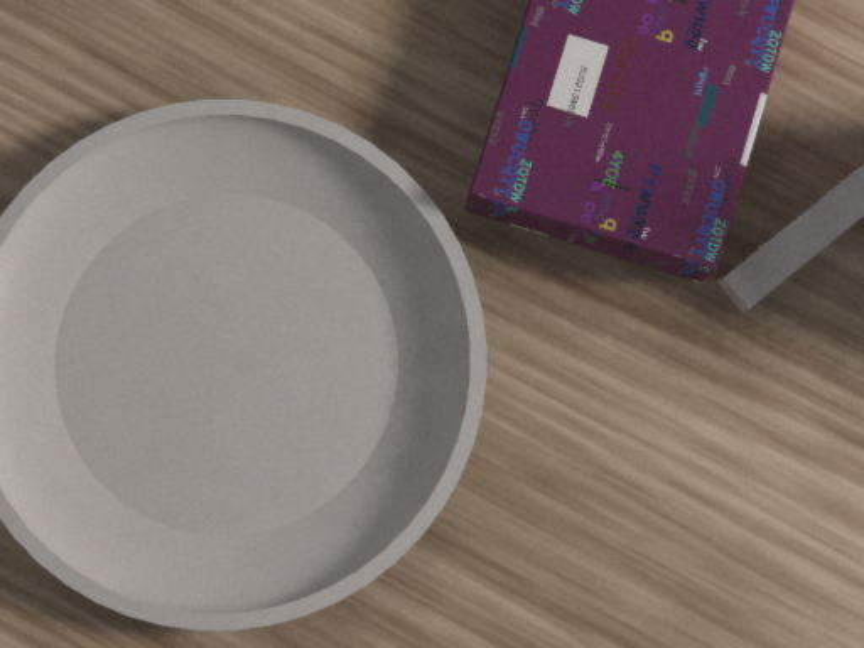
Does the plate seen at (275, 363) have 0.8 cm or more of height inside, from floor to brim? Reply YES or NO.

YES

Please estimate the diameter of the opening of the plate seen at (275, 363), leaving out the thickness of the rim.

14.6 cm

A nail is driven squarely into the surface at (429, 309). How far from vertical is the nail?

22°

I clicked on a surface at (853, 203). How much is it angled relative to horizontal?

0°

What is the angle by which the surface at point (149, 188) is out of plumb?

72°

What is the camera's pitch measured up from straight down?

6°

